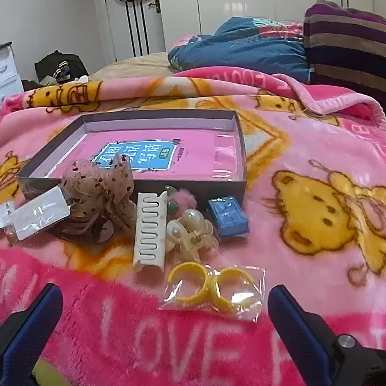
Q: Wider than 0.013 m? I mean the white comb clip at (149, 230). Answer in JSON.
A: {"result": true}
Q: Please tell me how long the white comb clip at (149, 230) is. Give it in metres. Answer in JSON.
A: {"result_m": 0.068}
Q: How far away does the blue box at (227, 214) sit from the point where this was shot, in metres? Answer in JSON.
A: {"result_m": 0.237}
